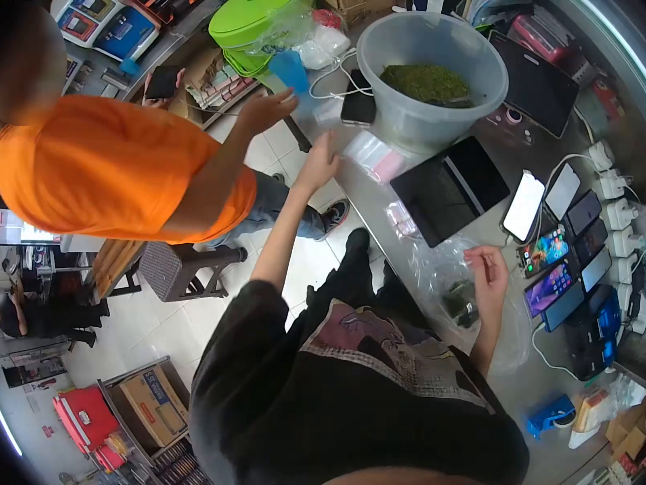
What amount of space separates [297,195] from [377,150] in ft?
0.757

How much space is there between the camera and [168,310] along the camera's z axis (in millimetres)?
1564

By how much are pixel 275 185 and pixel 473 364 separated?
60.4 centimetres

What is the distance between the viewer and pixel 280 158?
4.602 ft

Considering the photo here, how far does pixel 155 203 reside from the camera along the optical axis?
0.227m

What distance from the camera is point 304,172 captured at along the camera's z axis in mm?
425

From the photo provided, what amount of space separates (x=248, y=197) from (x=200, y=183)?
217 millimetres

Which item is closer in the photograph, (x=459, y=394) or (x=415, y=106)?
(x=459, y=394)

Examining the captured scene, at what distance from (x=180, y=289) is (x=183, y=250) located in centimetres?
19.2

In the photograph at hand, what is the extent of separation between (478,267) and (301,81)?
588 millimetres

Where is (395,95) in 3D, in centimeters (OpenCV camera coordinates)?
(9.9, -20.8, 29.7)

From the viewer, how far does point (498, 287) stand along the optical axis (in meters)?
0.292

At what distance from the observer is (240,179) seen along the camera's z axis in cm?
52.1

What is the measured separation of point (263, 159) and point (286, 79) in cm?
86.3

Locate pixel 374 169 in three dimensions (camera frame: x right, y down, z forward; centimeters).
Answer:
(10.9, -15.5, 50.8)

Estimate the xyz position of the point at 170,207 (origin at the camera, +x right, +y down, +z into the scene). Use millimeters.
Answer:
(-171, -39, 239)

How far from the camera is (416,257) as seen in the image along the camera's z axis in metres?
0.493

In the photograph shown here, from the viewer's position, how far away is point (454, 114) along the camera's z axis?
28.1 cm

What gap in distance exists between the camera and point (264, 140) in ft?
4.536
